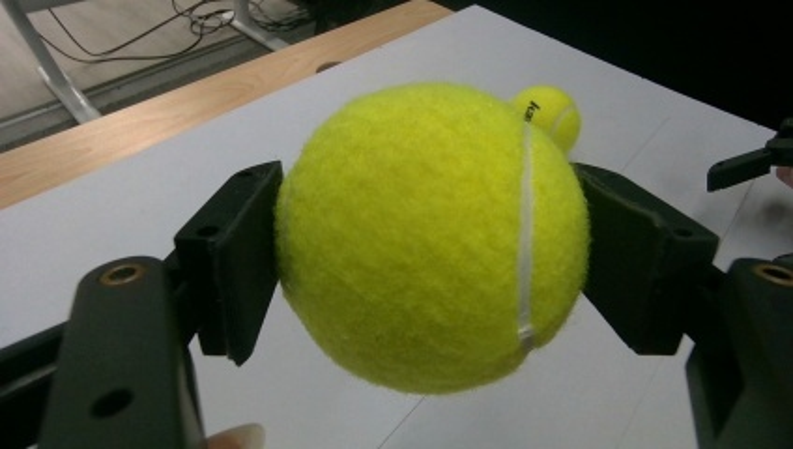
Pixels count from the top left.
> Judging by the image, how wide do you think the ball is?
approximately 65 mm
